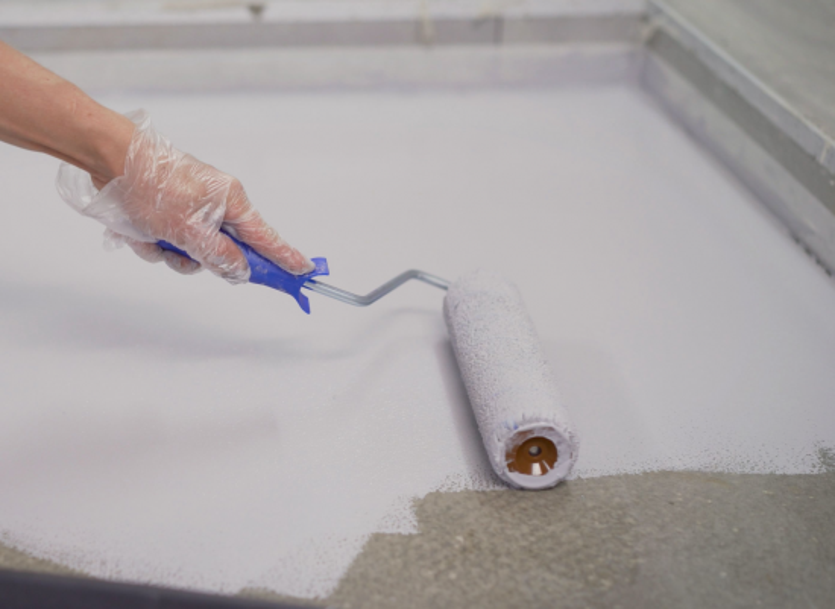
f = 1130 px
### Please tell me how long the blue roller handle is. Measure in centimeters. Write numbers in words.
twelve centimetres

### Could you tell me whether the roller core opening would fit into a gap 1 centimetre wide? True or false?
false

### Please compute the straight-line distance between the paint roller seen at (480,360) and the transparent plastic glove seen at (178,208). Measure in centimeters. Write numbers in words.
twenty-three centimetres

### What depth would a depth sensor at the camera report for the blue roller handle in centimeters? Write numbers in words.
seventy-nine centimetres

